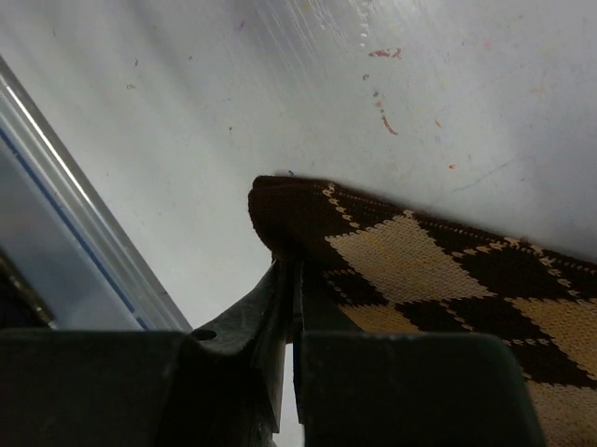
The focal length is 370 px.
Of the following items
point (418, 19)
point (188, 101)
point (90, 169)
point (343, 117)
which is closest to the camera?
point (418, 19)

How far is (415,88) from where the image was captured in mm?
96

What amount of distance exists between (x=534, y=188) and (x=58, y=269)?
0.457 metres

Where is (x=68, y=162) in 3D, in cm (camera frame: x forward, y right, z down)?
(24.9, -16.3, -4.1)

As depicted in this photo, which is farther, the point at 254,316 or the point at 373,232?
the point at 373,232

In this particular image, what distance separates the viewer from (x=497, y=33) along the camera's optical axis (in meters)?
0.080

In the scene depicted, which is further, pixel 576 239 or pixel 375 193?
pixel 375 193

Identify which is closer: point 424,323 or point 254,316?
point 254,316

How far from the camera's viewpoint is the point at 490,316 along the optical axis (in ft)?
0.355

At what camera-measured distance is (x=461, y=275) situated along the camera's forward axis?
0.108 m

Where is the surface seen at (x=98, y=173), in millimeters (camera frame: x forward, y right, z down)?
(234, -134, -31)

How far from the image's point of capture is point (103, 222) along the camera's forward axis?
10.47 inches

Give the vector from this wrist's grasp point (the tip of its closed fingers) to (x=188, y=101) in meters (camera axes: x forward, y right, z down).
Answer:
(0.001, -0.043, -0.068)

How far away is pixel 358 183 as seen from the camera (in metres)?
0.122

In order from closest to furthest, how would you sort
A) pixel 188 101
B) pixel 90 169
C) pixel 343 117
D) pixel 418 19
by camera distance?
pixel 418 19 → pixel 343 117 → pixel 188 101 → pixel 90 169

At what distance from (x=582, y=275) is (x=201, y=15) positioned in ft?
0.457

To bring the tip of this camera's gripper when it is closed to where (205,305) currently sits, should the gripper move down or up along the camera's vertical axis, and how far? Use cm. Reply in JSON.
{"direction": "down", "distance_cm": 3.7}

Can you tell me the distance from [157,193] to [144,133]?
0.117 feet

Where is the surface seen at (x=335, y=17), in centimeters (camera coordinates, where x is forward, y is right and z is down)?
(9.9, 0.8, -5.6)

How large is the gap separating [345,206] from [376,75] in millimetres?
42

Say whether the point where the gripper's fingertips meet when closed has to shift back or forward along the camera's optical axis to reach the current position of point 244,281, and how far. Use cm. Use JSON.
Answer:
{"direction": "forward", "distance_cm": 4.6}

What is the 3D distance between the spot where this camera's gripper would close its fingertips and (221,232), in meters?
0.053

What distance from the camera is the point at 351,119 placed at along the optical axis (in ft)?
0.367

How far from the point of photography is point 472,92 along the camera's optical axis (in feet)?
0.293

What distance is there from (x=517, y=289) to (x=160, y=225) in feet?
0.615

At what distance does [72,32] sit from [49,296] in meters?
0.453

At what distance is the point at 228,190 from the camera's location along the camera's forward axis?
164 mm
